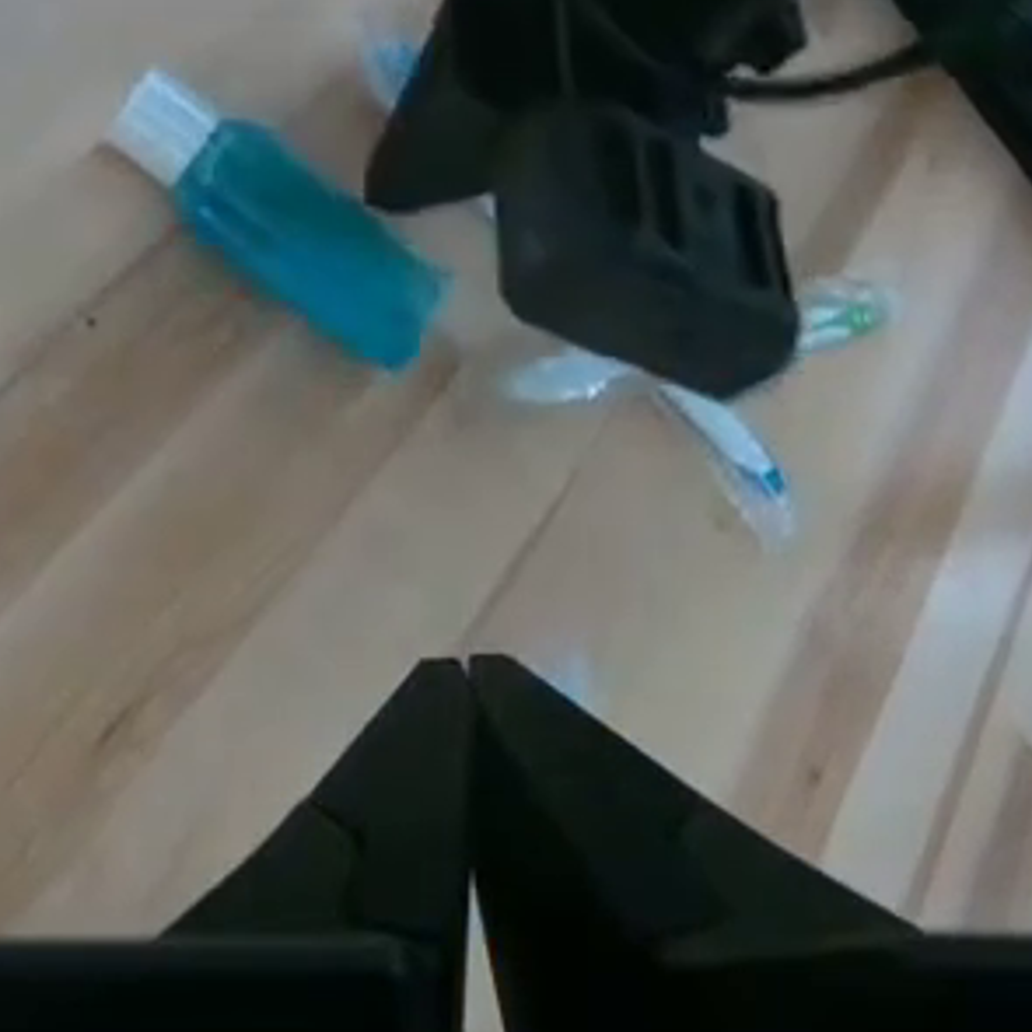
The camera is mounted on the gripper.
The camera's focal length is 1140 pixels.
- In the real world, how wide is the blue translucent bottle? (Unit: cm) Round it. Don't use digits.
- three centimetres
- In the real world, how wide is the white cap? (Unit: cm) Round it. Don't use digits.
- two centimetres
- What does the blue translucent bottle measure lengthwise? (Unit: cm) Round it. Don't use digits.
- nine centimetres
